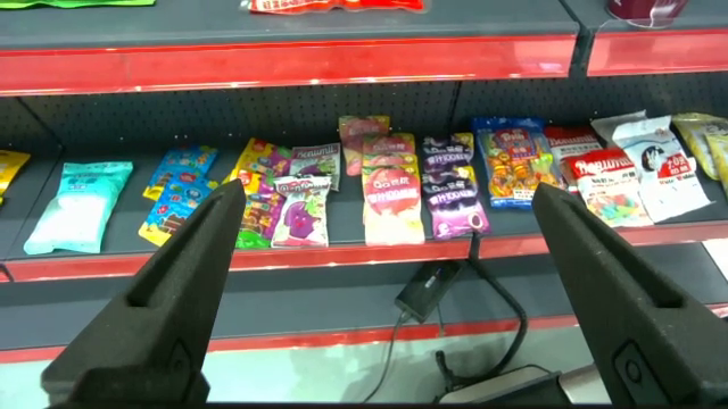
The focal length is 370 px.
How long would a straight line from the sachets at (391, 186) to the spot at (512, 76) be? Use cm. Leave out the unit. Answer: 36.7
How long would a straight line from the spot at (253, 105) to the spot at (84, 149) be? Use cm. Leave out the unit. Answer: 41.2
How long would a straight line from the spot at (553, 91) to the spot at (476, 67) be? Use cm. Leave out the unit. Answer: 53.1
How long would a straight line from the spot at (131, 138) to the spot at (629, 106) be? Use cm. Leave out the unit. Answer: 113.5
